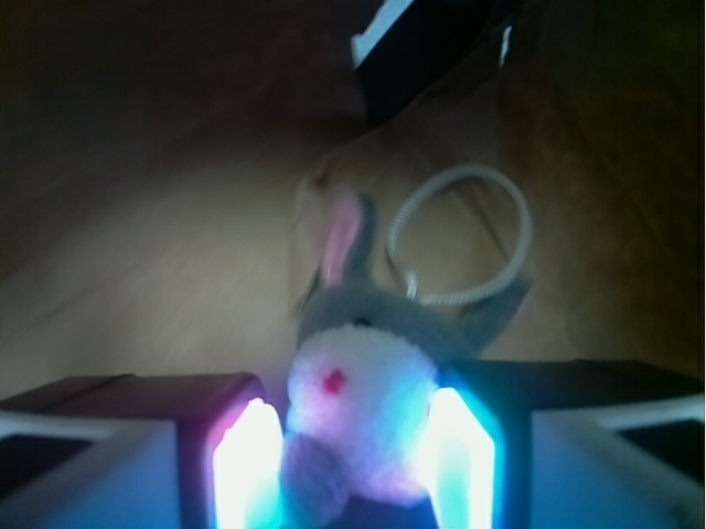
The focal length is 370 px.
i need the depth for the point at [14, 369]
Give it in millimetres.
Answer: 69mm
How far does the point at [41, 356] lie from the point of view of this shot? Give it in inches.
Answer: 3in
